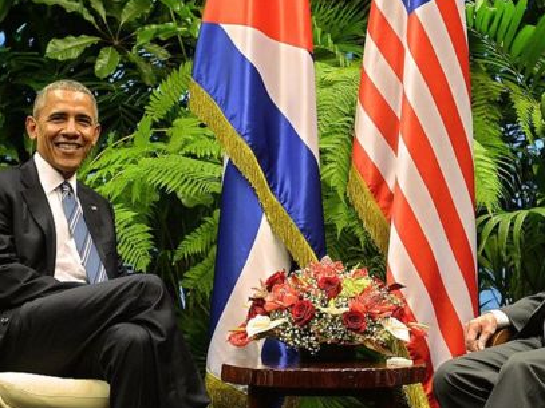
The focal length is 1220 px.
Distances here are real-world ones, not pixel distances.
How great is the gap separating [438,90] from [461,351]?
3.23ft

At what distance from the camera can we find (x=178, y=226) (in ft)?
18.1

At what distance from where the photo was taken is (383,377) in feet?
11.6

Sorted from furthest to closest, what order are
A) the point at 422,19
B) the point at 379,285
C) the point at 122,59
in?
the point at 122,59 > the point at 422,19 > the point at 379,285

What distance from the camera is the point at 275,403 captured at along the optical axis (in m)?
4.59

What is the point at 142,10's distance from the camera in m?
5.77

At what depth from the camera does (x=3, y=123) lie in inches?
235

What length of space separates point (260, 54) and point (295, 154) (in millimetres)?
406

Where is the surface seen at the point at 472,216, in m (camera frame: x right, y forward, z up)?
(0.75, 4.57, -0.05)

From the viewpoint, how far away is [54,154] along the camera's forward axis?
4.17m

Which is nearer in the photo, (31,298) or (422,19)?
(31,298)

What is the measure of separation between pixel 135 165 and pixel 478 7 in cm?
162

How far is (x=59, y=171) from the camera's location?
166 inches

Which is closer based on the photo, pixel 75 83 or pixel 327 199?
pixel 75 83

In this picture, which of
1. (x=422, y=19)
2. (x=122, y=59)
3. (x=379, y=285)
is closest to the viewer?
(x=379, y=285)

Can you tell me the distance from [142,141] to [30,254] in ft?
4.15

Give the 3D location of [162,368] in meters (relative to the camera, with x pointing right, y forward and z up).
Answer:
(-0.33, 3.71, -0.50)

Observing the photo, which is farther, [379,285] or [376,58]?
[376,58]

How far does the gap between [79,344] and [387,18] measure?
1884 mm

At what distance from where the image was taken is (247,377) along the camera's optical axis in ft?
11.7

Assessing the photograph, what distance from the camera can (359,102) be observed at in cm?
474

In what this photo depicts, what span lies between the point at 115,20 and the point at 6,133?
2.57 feet

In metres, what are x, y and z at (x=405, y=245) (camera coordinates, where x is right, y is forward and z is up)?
(0.49, 4.49, -0.15)
